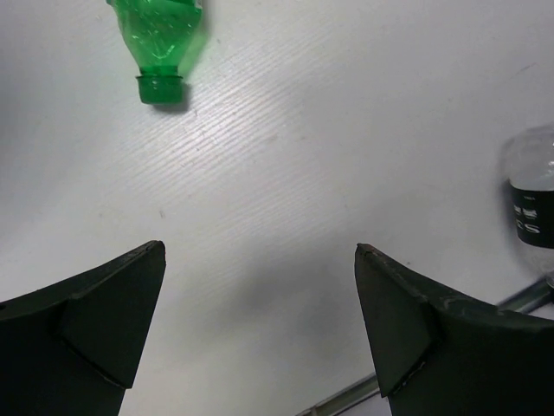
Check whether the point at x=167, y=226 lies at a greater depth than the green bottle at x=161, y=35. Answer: Yes
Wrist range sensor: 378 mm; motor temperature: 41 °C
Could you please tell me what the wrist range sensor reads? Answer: The wrist range sensor reads 378 mm.
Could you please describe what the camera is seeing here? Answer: The camera looks down at a pale, lightly marked surface, with two dark gripper fingers reaching in from the bottom corners. A translucent green bottle with a green cap is partly in view at the top left, and a clear container with a black label is cut off by the right edge. A grey metallic strip runs diagonally across the lower right.
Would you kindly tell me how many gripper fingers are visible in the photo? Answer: There are two gripper fingers visible.
